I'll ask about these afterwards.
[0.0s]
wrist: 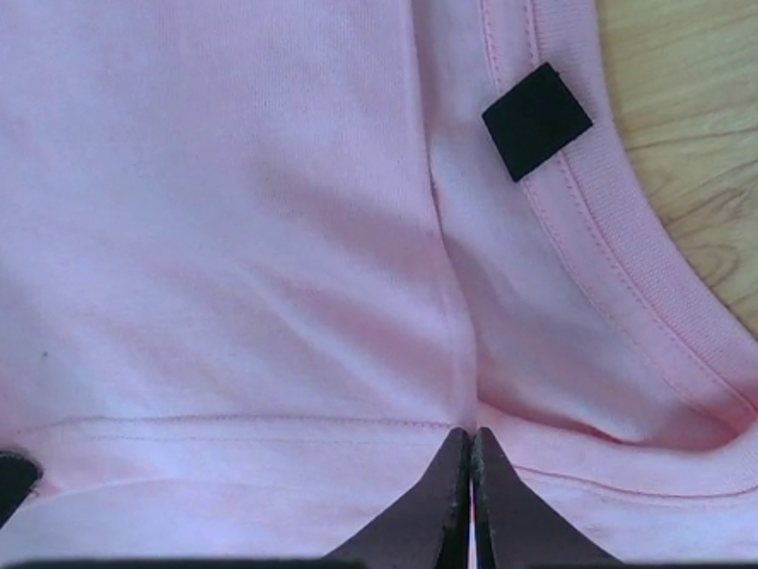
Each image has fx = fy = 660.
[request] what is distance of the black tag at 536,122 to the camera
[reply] 13.7cm
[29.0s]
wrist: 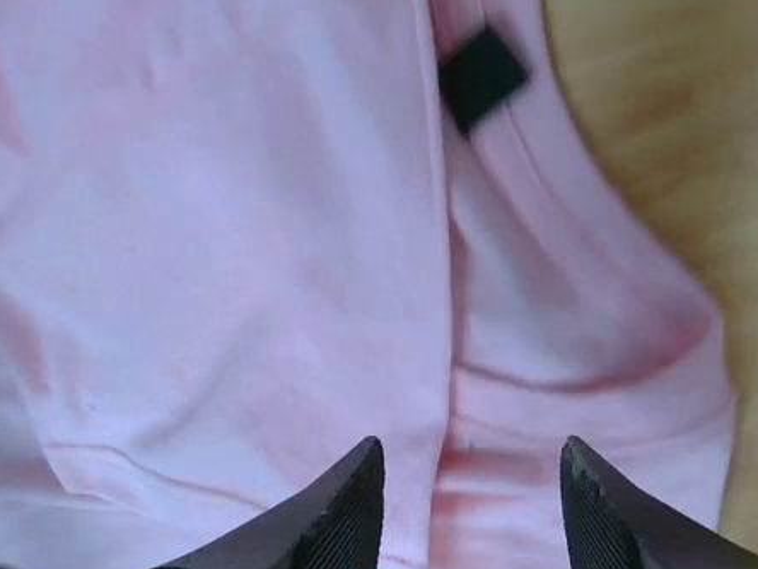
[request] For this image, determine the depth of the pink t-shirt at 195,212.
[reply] 19.0cm
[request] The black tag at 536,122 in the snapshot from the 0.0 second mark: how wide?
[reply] 1.9cm
